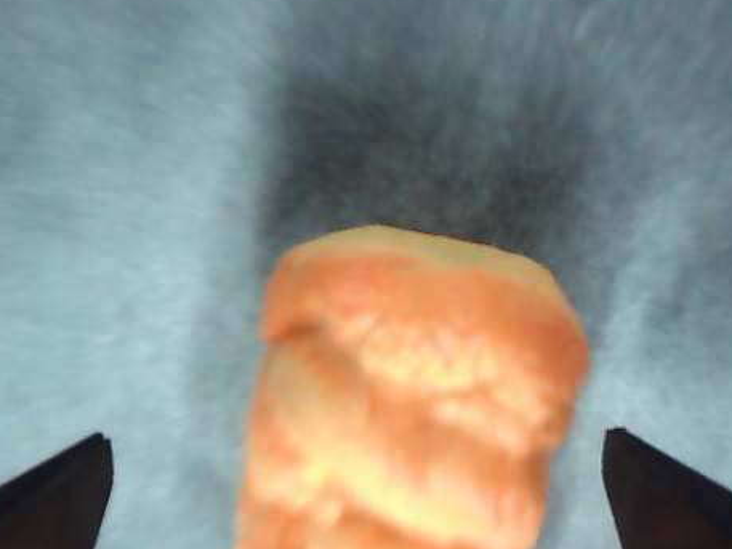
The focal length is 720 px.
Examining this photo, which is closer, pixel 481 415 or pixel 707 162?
pixel 481 415

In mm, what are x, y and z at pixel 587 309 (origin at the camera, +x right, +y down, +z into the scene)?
(45, 7, 147)

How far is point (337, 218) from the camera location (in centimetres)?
15.1

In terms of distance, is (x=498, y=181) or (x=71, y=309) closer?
(x=498, y=181)

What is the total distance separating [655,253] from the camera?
0.141 metres

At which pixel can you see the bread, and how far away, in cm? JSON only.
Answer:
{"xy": [401, 444], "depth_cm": 10.4}

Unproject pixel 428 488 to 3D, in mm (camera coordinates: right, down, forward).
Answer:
(9, 31, 103)

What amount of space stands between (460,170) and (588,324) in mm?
41

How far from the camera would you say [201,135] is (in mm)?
152

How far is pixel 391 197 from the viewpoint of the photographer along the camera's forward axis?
14.8 cm

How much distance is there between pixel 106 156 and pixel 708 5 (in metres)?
0.122

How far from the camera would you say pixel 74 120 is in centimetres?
15.6

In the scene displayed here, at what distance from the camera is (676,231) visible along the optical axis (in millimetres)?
140

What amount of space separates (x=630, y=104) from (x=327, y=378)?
0.077 metres

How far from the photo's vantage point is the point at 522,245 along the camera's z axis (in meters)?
0.146

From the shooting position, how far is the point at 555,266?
14.6 cm

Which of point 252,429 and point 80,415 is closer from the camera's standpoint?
point 252,429

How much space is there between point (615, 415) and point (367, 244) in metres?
0.072
